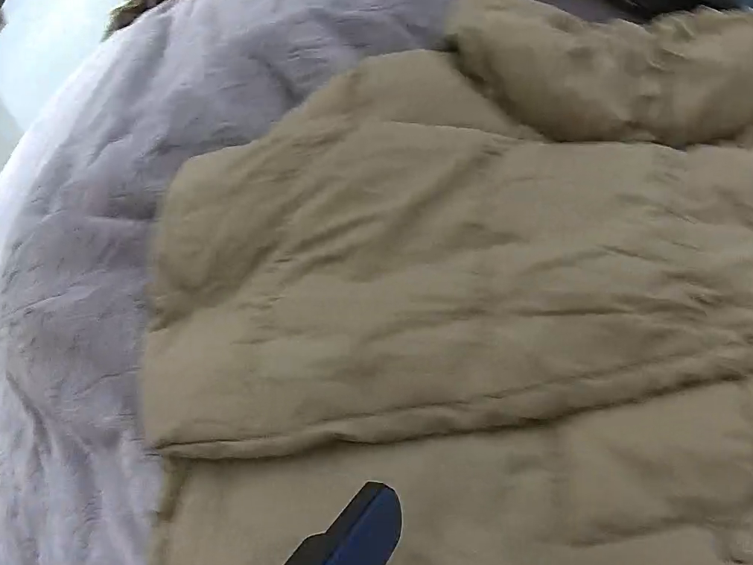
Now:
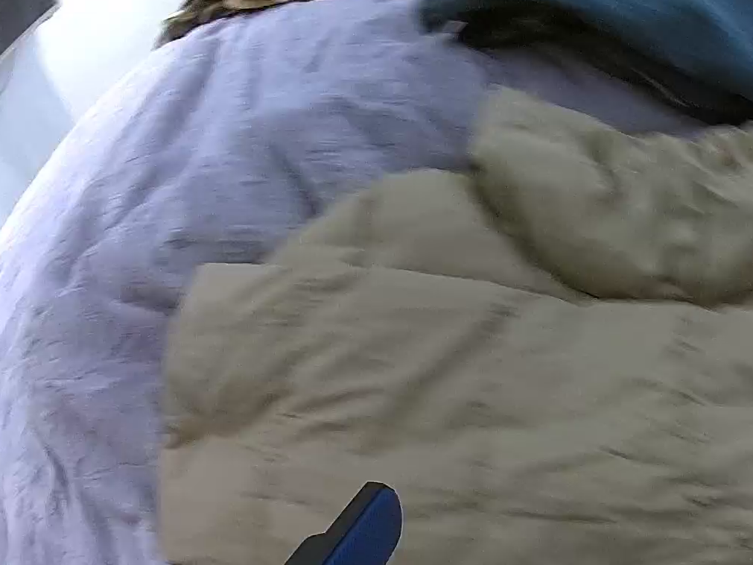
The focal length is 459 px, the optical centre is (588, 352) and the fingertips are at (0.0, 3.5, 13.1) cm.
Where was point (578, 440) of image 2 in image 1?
[578, 243]
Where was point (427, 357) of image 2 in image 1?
[422, 187]
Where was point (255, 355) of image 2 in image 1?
[248, 213]
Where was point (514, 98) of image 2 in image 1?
out of view
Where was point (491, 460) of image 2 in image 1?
[493, 269]
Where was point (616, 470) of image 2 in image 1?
[620, 263]
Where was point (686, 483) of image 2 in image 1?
[688, 282]
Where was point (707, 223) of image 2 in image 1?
[671, 78]
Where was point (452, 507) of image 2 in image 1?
[457, 314]
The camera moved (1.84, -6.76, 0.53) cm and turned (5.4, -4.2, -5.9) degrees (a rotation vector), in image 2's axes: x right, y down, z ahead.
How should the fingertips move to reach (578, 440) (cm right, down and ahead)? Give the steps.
Same point in image 1: (578, 243)
Lens distortion: small
Without the rotation = (578, 243) rotated by (-5.4, 4.2, 5.9) degrees = (620, 289)
Disparity in y = 289 − 440 = -151 px
Pixels from centre = 289 − 352 = -63 px
Depth = (focal length × move down − pixels from centre × move ahead) / disparity = (459 × (-6.76) − (-63) × 0.53) / (-151) = (-3102.84 − (-33.39)) / (-151) = -3069.45 / (-151) = 20.3 cm
Right of the camera = (x − centre x) × depth / focal length = (578 − 588) × 20.3 / 459 = -0.4 cm
Down from the camera = (y − centre y) × depth / focal length = (440 − 352) × 20.3 / 459 = 3.9 cm
From the fingertips = (right, down, depth) − fingertips = (-0.4, 3.9, 20.3) − (0.0, 3.5, 13.1) = (-0.4, 0.4, 7.2) cm
Between the fingers? no
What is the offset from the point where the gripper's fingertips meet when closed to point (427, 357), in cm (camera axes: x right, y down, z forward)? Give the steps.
Same point in image 1: (422, 187)
Lens distortion: too large to triangulate
Estimated depth ≈ 20.3 cm
Right of the camera ≈ -7.4 cm
Down from the camera ≈ 0.2 cm
From the fingertips = (right, down, depth) − fingertips = (-7.4, 0.2, 20.3) − (0.0, 3.5, 13.1) = (-7.4, -3.3, 7.2) cm
Between the fingers? no
